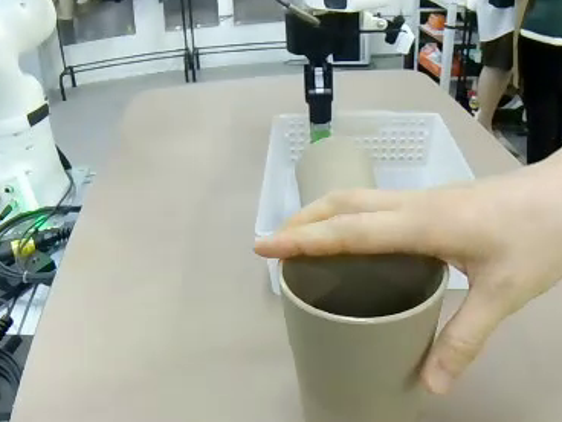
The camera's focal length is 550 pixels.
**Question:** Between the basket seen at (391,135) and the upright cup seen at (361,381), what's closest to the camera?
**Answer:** the upright cup

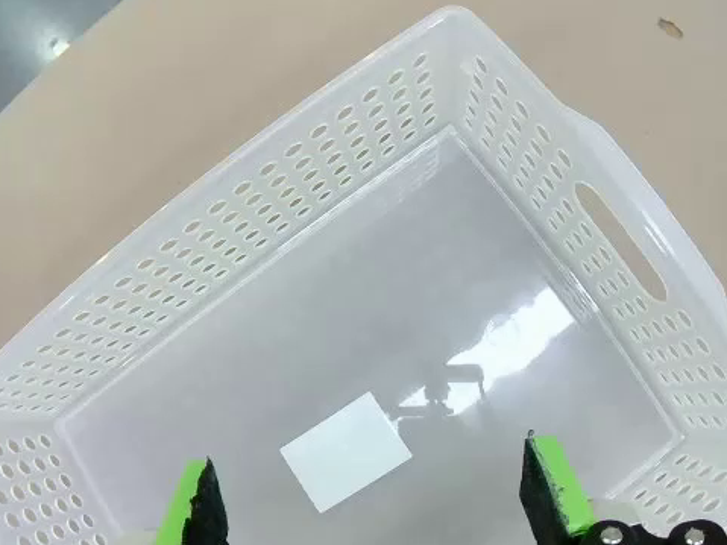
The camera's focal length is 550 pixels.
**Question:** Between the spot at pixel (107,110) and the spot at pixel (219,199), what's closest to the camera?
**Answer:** the spot at pixel (219,199)

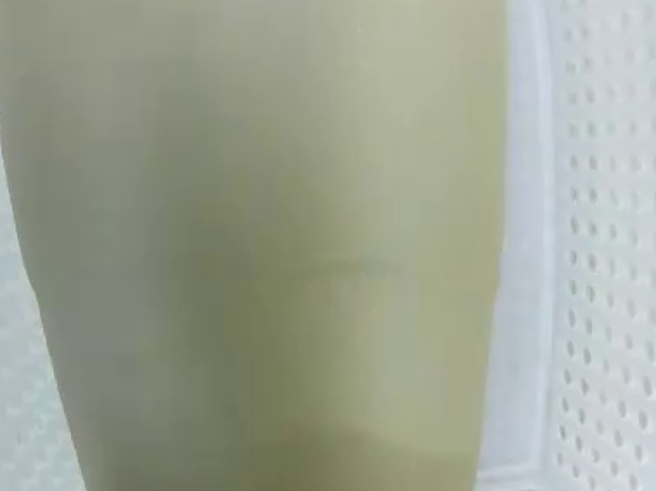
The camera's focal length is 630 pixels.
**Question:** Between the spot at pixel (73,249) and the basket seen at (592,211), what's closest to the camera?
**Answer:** the spot at pixel (73,249)

